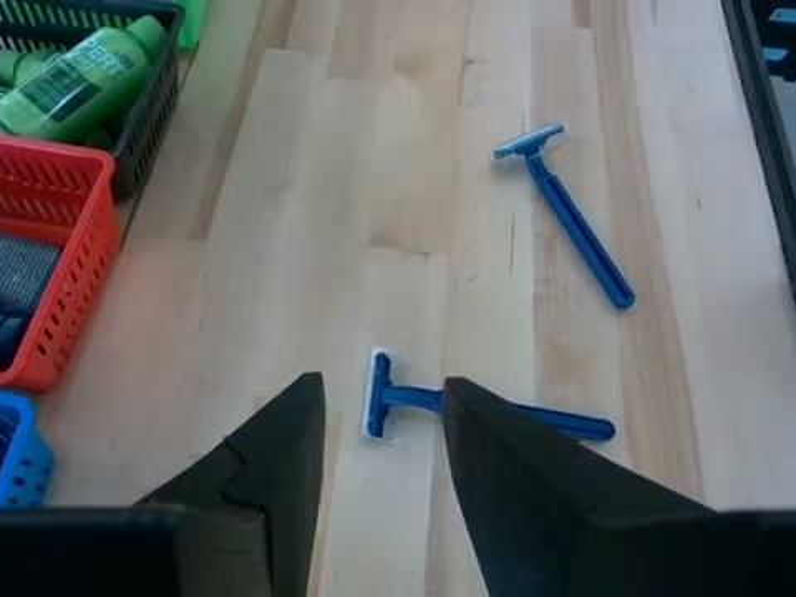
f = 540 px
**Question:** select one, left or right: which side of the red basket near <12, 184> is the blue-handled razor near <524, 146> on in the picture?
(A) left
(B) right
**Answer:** (B) right

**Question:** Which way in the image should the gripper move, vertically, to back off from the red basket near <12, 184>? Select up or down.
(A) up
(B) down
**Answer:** (B) down

